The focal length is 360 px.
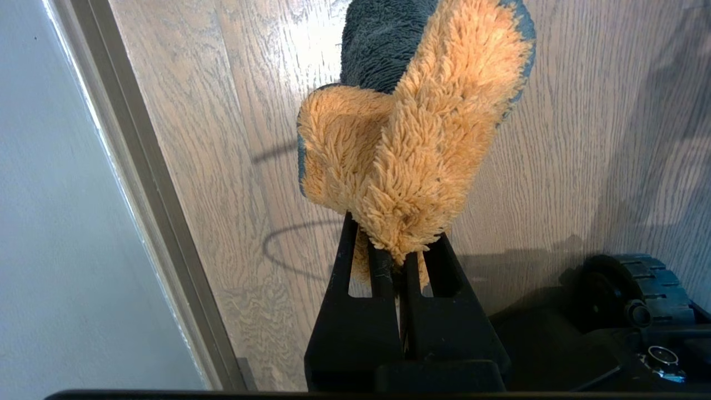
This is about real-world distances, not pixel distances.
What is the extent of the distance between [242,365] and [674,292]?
2.200 feet

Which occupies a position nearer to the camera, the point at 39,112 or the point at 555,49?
the point at 39,112

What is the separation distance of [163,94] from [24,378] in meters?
0.333

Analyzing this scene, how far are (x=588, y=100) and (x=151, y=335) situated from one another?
25.61 inches

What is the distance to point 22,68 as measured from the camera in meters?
0.334

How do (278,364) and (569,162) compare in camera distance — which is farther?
(278,364)

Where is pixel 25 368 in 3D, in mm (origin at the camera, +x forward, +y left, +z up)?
(329, 299, -149)

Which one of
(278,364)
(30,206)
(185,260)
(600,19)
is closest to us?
(30,206)

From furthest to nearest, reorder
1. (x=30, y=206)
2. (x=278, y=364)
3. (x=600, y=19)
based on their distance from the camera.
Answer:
(x=278, y=364) → (x=600, y=19) → (x=30, y=206)

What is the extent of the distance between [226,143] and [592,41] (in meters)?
0.477

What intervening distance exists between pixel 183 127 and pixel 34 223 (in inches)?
7.94

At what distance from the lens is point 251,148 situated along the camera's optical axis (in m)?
0.497

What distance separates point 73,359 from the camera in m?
0.375

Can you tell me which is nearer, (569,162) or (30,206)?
(30,206)

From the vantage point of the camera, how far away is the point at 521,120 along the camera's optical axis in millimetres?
477

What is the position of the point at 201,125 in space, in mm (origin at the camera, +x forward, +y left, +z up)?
(484, 205, 105)

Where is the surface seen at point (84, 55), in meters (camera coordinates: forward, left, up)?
(0.387, 0.290, 0.159)

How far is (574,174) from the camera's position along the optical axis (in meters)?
0.507

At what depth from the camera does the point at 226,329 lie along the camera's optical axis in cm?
64.0

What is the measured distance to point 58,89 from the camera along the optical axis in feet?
1.197

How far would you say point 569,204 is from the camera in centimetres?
52.6

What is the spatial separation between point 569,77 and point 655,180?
0.675ft

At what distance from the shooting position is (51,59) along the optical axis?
1.184ft
